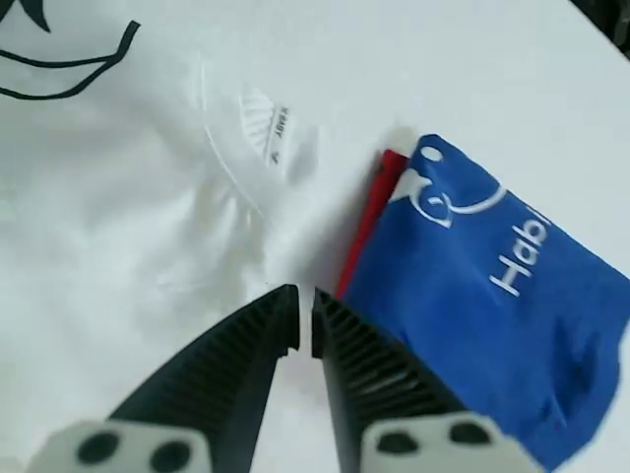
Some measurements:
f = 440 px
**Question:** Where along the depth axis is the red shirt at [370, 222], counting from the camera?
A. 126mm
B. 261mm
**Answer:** B. 261mm

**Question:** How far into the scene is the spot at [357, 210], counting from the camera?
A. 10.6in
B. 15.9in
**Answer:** A. 10.6in

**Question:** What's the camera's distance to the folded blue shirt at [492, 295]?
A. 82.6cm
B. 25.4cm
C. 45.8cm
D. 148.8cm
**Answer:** B. 25.4cm

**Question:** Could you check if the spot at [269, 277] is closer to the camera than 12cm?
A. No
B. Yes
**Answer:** A. No

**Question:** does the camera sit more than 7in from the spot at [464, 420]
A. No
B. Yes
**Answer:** A. No

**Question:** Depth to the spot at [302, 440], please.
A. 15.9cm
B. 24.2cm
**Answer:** B. 24.2cm

